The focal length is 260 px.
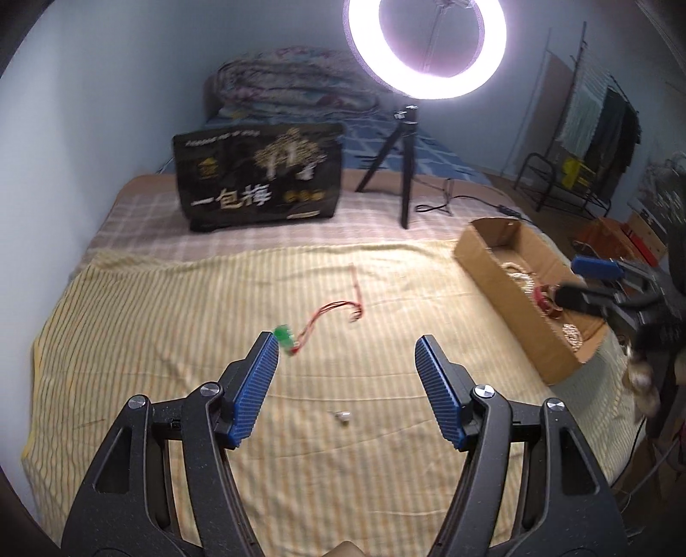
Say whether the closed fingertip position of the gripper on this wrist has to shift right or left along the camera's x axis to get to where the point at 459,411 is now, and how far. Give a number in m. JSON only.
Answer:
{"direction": "right", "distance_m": 0.036}

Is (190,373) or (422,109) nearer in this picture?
(190,373)

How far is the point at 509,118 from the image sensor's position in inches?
60.56

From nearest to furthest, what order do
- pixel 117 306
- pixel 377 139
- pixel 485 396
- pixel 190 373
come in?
pixel 485 396 < pixel 190 373 < pixel 117 306 < pixel 377 139

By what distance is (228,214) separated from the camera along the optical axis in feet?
1.126

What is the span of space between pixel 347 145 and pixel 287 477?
2.669ft

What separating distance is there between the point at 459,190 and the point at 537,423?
63.4cm

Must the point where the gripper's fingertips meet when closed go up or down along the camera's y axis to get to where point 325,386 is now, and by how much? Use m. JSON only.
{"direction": "down", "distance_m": 0.071}

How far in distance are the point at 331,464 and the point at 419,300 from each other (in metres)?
0.214

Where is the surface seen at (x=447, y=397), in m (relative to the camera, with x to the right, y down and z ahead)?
(0.035, 0.042, 0.076)

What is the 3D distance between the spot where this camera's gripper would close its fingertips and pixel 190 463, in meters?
0.096

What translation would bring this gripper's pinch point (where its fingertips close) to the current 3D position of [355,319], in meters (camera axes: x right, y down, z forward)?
(0.014, 0.018, 0.151)

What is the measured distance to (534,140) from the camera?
5.480 ft

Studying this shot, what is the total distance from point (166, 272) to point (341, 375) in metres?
0.241

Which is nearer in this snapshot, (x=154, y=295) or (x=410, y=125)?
(x=154, y=295)

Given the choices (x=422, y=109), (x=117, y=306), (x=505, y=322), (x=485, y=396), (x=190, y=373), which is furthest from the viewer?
(x=422, y=109)

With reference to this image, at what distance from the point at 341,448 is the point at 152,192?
1.691ft

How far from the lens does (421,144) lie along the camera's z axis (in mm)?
933

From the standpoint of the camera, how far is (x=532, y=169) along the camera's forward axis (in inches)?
60.35

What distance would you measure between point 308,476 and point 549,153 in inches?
87.79

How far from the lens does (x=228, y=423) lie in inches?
2.53

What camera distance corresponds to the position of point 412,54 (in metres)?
0.273

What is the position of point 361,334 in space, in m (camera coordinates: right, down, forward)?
(0.019, 0.067, 0.268)

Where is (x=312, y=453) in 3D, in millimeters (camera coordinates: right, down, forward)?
(-25, 149, 177)

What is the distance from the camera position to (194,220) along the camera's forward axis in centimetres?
33.2

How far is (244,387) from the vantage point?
0.078 meters

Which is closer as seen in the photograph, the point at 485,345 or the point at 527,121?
the point at 485,345
